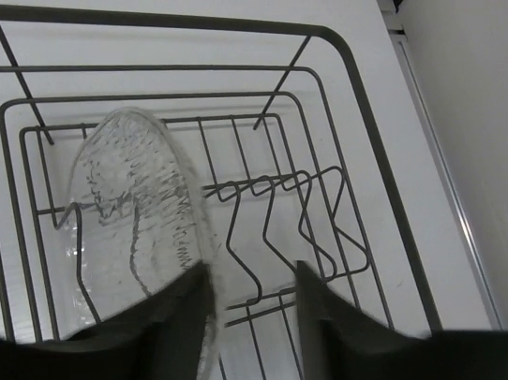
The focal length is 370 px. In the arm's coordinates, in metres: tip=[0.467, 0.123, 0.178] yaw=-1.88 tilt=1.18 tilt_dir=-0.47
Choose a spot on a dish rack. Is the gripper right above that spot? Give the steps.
Dish rack: at (279, 135)
Spot straight below the gripper: (188, 298)
Error right in the picture ≈ 0.081 m
Error up in the picture ≈ 0.160 m
Picture right, in the arm's axes = (cos(yaw), sin(yaw)) = (cos(-1.88), sin(-1.88)) = (-0.304, -0.953)
Picture up, in the arm's axes = (-sin(yaw), cos(yaw)) = (0.953, -0.304)
Move = error right × picture right + error up × picture up = 0.081 × (-0.304, -0.953) + 0.160 × (0.953, -0.304) = (0.128, -0.126) m
New position = tip + move = (0.467, 0.123) + (0.128, -0.126) = (0.595, -0.003) m
Distance to move = √(0.128² + (-0.126)²) = 0.180 m
Lined up (within 0.02 m)? 0.180 ≥ 0.02, so no
